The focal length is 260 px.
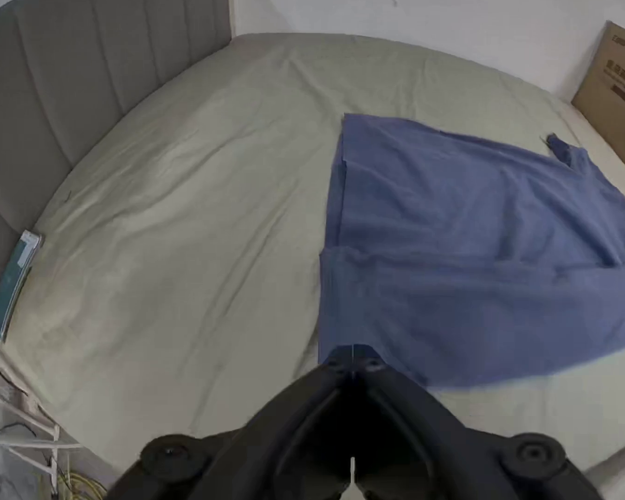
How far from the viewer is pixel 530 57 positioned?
0.595 m

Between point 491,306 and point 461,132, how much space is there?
314 mm

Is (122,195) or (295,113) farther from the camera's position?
(295,113)

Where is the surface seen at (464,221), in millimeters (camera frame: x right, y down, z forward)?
(162, -30, 250)

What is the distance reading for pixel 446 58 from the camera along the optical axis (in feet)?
2.149

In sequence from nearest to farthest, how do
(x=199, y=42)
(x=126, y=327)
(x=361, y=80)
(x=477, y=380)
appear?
(x=477, y=380) < (x=126, y=327) < (x=361, y=80) < (x=199, y=42)

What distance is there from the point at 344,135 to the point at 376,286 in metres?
0.225

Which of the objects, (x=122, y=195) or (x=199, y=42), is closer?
(x=122, y=195)

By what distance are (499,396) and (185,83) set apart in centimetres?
75.7

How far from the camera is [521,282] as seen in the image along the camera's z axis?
207 millimetres

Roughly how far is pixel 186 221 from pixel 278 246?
0.354 feet

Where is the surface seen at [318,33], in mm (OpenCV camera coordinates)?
(-10, -779, 745)

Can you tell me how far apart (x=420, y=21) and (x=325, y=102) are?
0.702 m

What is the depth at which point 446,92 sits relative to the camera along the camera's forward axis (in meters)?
0.462

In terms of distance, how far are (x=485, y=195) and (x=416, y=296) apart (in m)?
0.171

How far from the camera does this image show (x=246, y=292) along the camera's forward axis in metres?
0.220

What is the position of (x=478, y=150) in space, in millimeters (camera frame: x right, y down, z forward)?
(239, -147, 315)

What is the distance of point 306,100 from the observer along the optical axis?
404 mm

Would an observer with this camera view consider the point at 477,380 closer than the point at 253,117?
Yes

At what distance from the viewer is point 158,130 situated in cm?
37.5

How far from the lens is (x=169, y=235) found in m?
0.254

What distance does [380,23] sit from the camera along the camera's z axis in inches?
27.05

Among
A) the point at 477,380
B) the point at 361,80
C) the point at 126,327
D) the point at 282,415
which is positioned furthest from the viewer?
the point at 361,80
